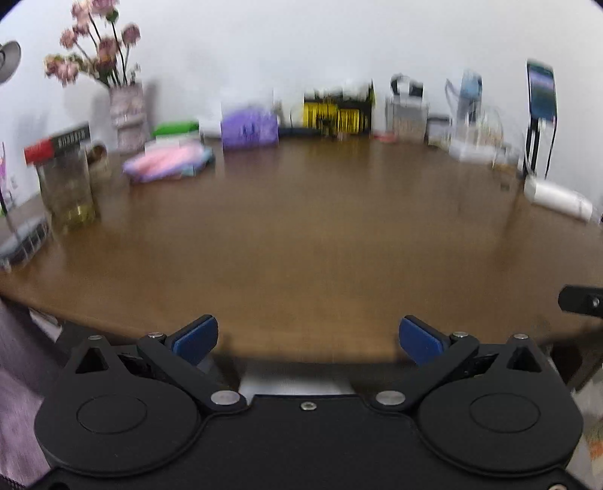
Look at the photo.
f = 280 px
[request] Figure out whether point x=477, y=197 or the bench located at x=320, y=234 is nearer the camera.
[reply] bench located at x=320, y=234
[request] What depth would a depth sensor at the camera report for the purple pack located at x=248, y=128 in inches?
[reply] 23.6
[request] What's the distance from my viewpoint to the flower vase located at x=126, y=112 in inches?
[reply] 26.7
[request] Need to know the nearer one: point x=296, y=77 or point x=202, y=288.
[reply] point x=202, y=288
